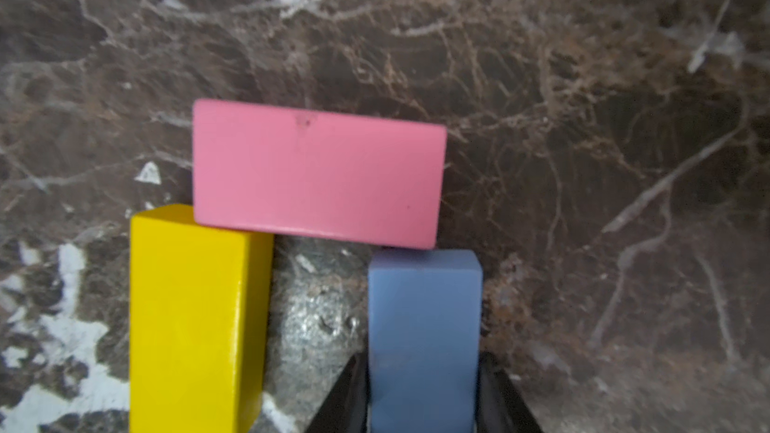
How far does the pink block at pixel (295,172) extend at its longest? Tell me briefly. Somewhere around 60mm.
